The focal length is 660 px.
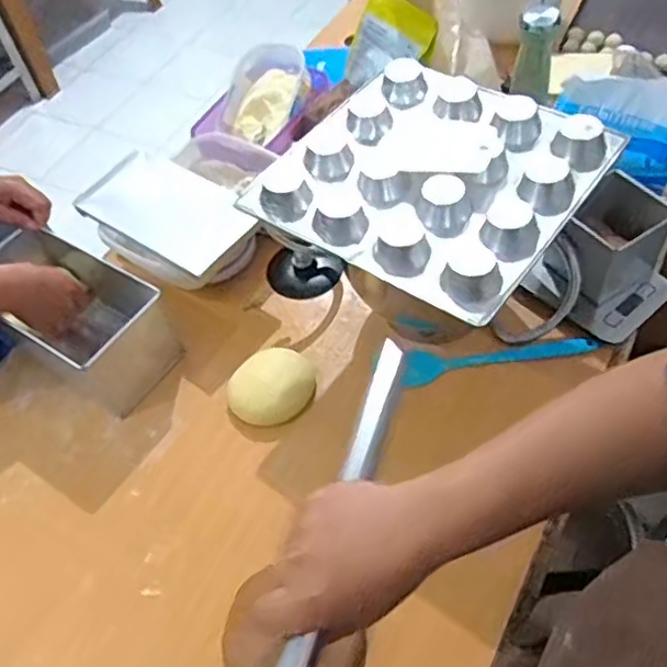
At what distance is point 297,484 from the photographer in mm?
728

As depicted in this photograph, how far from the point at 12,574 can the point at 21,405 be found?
213 mm

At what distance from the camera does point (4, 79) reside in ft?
7.420

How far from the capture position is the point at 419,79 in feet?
2.483

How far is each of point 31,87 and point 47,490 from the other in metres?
2.002

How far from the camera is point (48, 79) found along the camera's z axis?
2.333 metres

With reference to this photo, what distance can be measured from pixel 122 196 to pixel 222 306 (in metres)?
0.191

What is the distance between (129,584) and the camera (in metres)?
0.678

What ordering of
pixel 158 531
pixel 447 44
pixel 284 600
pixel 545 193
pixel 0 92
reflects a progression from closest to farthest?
pixel 284 600 → pixel 545 193 → pixel 158 531 → pixel 447 44 → pixel 0 92

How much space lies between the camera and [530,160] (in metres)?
0.679

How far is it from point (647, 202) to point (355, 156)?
0.360 m

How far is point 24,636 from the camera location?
2.164ft

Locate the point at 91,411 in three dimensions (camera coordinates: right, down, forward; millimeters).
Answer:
(-296, 96, 809)

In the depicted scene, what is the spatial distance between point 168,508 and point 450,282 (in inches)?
15.58

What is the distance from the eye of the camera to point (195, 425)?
0.775m

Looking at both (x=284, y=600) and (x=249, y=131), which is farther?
(x=249, y=131)

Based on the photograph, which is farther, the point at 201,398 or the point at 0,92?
the point at 0,92

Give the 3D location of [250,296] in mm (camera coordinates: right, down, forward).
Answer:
(-111, -49, 886)

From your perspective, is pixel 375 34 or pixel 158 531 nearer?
pixel 158 531

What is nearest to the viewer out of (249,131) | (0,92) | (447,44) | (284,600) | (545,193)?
(284,600)

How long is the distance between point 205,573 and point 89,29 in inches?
94.28

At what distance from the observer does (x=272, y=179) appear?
2.333 ft

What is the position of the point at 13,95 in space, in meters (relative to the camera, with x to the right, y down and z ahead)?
(-1.089, -0.808, 2.300)
